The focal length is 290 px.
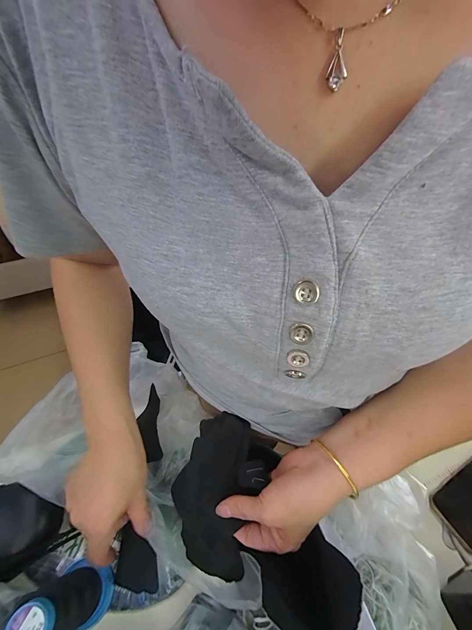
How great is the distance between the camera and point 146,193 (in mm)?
148

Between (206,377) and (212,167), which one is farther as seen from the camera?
(206,377)

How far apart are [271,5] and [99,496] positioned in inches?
14.58

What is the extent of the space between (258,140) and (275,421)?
0.961 ft

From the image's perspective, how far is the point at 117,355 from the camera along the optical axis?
32.7cm

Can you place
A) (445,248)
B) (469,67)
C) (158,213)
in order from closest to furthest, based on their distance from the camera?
(469,67)
(445,248)
(158,213)

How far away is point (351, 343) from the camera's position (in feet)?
0.483

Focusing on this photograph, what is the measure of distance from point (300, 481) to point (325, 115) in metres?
0.267

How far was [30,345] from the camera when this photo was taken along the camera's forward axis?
1.298 m

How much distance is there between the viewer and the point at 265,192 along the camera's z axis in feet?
0.446

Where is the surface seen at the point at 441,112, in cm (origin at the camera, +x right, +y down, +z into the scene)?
(7.5, -7.4, 10.7)

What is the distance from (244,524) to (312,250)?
283mm

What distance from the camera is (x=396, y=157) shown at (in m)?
0.115

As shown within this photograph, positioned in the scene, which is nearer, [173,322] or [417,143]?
[417,143]

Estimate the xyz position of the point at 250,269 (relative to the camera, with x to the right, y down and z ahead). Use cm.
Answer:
(0.8, -2.3, 15.0)

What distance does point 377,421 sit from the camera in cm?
26.9

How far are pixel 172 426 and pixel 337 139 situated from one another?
36.9 cm

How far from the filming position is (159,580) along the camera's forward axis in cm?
32.8

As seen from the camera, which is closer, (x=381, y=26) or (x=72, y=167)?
(x=381, y=26)

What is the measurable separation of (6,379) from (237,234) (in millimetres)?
1513

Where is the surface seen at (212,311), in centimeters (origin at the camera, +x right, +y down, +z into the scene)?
(-1.3, -0.2, 16.1)

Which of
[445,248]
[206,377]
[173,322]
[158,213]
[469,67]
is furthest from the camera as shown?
[206,377]

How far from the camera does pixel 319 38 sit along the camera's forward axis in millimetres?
116
